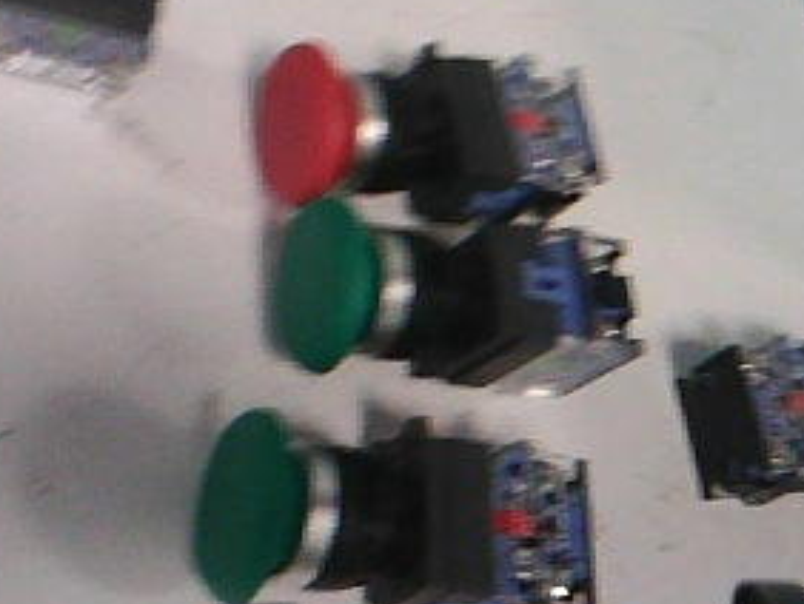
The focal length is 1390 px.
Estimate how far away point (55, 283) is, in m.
0.282
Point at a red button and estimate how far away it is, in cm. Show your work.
Position in the image: (306, 121)
Edge pixels: (307, 44), (307, 200)
Size in the image = 200 - 44 = 156 px
Physical size: about 3.3 cm
Distance from the camera = focal length * physical size / size in the image = 1390 * 3.3 / 156 = 29.4 cm
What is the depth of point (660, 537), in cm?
34.2
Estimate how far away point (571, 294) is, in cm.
30.1
